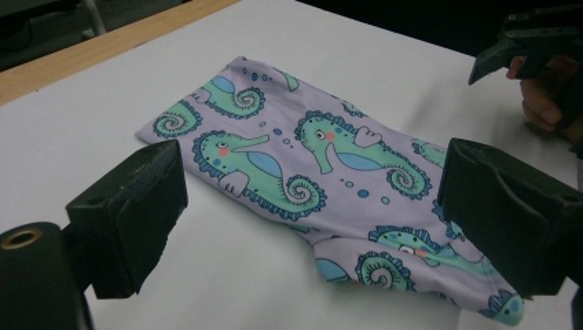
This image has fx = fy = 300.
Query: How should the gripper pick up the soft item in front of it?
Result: Pinch a raised fold or an edge of the fabric between the jaws and lift it gently.
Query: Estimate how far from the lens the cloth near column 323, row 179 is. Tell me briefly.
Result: The camera is 238mm from the cloth near column 323, row 179.
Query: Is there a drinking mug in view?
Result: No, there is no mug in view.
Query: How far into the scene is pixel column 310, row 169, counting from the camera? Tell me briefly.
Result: Depth: 243mm.
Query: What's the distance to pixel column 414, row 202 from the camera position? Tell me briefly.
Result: It's about 224mm away.
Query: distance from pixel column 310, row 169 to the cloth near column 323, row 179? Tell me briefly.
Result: Straight line: 14mm.
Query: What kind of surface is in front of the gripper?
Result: It is a smooth white tabletop.
